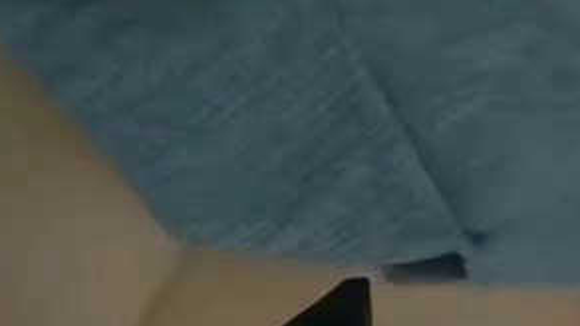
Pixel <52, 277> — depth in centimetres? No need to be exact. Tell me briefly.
I'd say 15 cm.
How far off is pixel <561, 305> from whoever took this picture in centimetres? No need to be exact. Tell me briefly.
Approximately 18 cm.
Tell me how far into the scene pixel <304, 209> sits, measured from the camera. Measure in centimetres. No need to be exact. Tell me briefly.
15 cm, roughly.
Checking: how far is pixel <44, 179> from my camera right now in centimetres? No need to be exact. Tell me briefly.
About 14 cm from the camera.
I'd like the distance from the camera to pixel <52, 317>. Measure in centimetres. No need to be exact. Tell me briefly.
Around 15 cm.
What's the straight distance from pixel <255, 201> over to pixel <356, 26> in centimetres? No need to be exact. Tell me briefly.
approx 4 cm
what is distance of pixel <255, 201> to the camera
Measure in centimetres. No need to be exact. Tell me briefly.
Its depth is about 15 cm.
